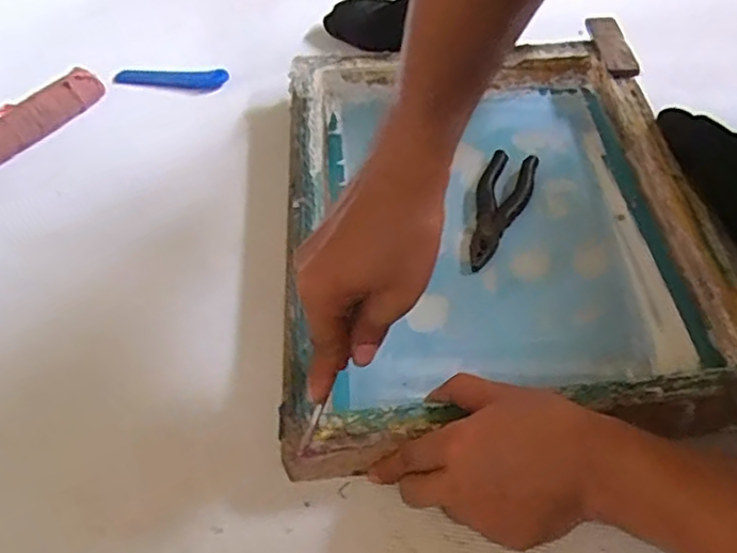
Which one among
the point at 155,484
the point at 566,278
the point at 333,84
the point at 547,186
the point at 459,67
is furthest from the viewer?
the point at 333,84

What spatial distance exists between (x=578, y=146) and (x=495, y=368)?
0.905 feet

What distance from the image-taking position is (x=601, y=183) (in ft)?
2.007

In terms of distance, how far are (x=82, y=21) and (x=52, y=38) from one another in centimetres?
4.4

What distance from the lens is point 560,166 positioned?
24.63 inches

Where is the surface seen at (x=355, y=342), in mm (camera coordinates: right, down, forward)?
(-6, 40, 412)

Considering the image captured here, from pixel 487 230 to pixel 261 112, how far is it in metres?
0.300

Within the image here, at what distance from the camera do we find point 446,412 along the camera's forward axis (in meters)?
0.438

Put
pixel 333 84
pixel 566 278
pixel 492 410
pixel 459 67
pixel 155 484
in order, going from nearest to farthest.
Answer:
pixel 459 67
pixel 492 410
pixel 155 484
pixel 566 278
pixel 333 84

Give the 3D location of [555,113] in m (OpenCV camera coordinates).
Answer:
(0.197, -0.172, 0.671)

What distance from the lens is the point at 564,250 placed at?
56.3cm

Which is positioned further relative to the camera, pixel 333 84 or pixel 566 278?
pixel 333 84

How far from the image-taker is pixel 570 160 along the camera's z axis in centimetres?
63.1

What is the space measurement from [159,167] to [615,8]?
23.62 inches

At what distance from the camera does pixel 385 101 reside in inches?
28.01

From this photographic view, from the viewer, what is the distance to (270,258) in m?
0.598

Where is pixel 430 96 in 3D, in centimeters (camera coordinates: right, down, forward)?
(3.4, -9.7, 35.3)

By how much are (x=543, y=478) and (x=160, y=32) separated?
0.753m

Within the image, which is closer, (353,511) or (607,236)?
(353,511)

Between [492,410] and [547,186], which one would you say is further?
[547,186]

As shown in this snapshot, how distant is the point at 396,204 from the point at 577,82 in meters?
0.432

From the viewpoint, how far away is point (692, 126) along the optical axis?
0.563 m

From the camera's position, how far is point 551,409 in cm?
38.8
